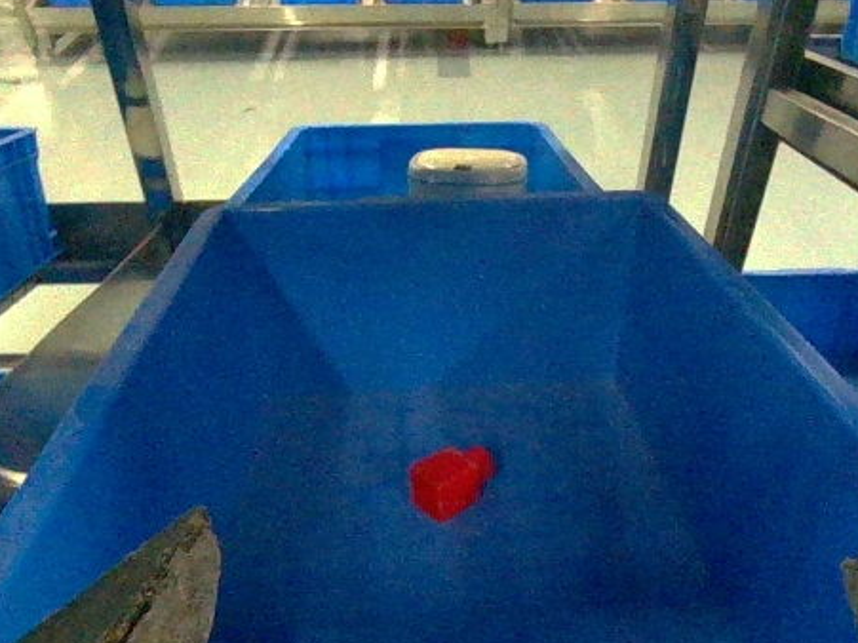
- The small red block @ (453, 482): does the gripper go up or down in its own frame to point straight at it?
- To aim directly at the small red block @ (453, 482), the end effector must shift, in its own frame, down.
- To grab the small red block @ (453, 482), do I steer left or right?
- To center on the small red block @ (453, 482), the arm must translate left.
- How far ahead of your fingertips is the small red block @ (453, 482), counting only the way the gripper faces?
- The approach depth from the fingertips to the small red block @ (453, 482) is about 33.1 cm.
